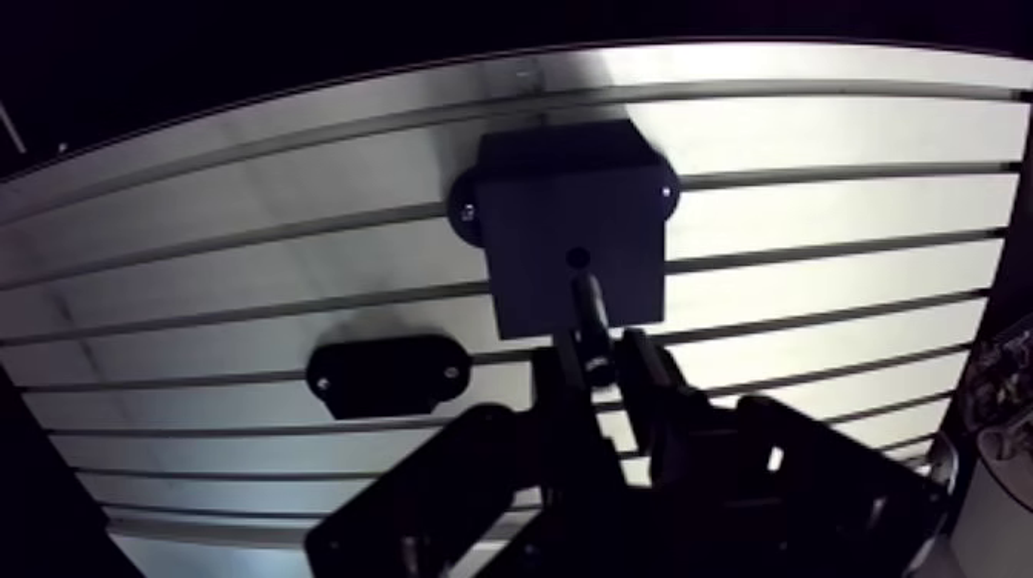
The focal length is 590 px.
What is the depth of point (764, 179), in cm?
29.4
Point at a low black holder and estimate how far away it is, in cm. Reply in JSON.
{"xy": [388, 375], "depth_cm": 34.6}
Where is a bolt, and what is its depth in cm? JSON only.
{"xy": [589, 312], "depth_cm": 18.8}
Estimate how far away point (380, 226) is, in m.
0.310
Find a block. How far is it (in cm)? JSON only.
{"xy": [569, 192], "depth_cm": 22.4}
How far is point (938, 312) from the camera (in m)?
0.334
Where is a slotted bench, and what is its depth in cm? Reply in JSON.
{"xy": [830, 200], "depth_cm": 29.4}
